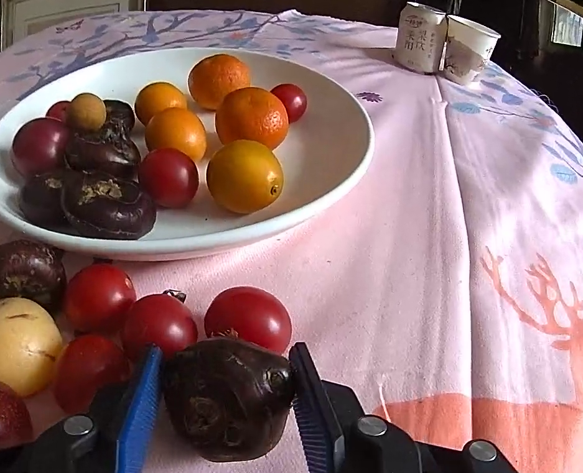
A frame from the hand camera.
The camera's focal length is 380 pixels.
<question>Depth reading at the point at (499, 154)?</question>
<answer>30.4 cm.</answer>
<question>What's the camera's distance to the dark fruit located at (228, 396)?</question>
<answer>10.2 cm.</answer>
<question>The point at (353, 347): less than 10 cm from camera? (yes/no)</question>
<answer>No.</answer>
